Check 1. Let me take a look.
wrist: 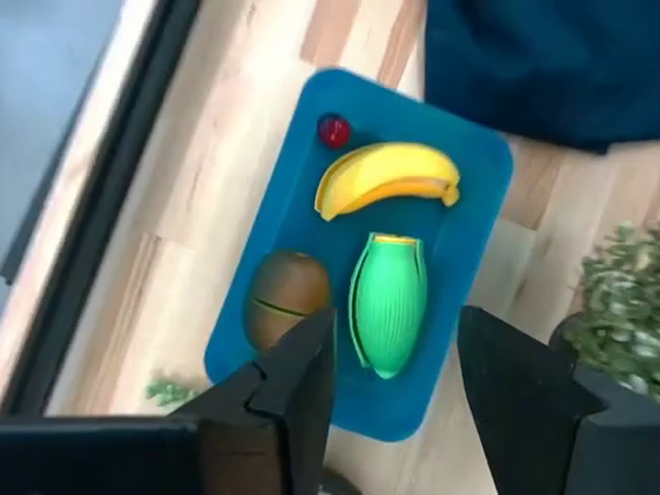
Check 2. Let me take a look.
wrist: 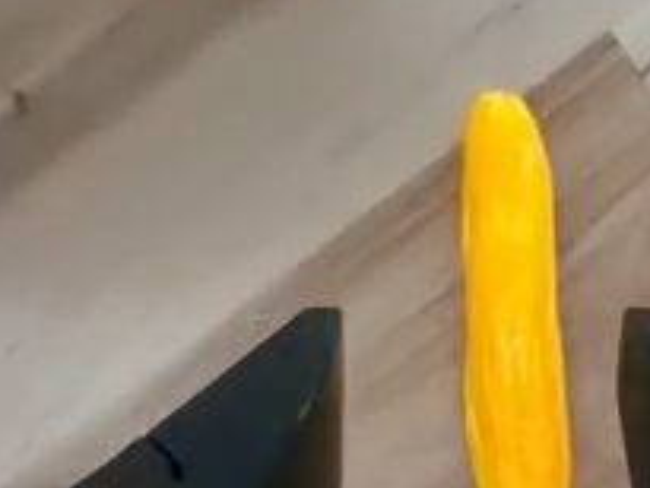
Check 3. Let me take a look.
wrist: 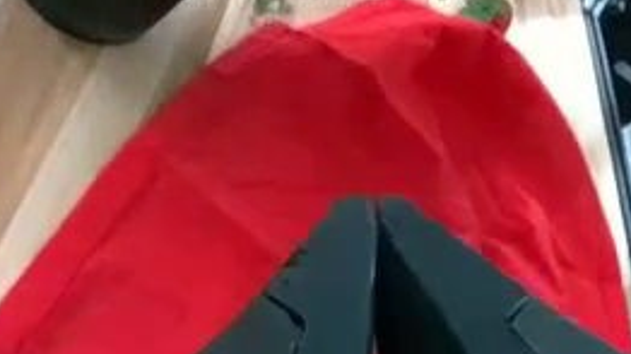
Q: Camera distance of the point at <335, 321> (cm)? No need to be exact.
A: roughly 7 cm
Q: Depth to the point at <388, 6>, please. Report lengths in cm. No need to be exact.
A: roughly 45 cm
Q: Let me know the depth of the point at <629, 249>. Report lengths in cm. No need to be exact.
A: roughly 52 cm
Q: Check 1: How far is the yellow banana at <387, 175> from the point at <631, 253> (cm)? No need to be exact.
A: roughly 14 cm
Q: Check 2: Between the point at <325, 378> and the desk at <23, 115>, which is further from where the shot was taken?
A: the desk at <23, 115>
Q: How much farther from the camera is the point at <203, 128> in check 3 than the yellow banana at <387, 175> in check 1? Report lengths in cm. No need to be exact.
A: 5 cm
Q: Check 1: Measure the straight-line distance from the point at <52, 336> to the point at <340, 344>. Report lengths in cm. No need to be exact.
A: roughly 19 cm
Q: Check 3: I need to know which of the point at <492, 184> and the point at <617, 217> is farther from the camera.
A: the point at <617, 217>
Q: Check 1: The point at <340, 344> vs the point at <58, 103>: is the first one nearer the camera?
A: yes
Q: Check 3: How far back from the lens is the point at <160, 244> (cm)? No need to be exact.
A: roughly 29 cm
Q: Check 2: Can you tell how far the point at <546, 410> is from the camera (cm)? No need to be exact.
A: roughly 14 cm
